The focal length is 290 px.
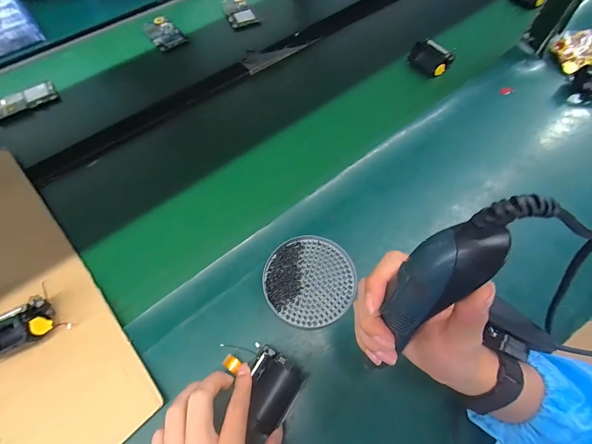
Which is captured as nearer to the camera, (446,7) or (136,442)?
(136,442)

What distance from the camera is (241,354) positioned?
0.340m

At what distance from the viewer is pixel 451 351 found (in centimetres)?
20.8

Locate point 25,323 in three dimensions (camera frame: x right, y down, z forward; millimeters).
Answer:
(-298, 112, 325)

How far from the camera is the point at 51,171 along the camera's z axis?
45.8 cm

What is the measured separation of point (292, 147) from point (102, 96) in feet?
1.399

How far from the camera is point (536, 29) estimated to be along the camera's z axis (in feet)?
1.817

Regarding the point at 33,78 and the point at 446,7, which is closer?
the point at 33,78

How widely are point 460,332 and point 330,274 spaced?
193 millimetres

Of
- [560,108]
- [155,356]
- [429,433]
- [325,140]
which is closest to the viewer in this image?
[429,433]

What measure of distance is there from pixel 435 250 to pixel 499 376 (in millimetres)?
164

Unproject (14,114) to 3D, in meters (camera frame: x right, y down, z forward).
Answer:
(-0.514, -0.197, 0.543)

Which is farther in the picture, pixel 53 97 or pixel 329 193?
pixel 53 97

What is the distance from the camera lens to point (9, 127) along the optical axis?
54.5 centimetres

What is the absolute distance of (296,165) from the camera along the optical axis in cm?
47.0

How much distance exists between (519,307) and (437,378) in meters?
0.201

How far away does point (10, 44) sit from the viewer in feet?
2.041

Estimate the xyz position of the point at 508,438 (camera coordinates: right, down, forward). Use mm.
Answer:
(200, 203, 271)

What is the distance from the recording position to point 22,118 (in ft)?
1.810

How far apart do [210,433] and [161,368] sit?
121mm

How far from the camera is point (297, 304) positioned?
35.7 cm

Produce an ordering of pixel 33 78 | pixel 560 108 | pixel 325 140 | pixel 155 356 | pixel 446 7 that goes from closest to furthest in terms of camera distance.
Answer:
pixel 155 356
pixel 325 140
pixel 560 108
pixel 33 78
pixel 446 7

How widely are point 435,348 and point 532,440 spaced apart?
0.149 m
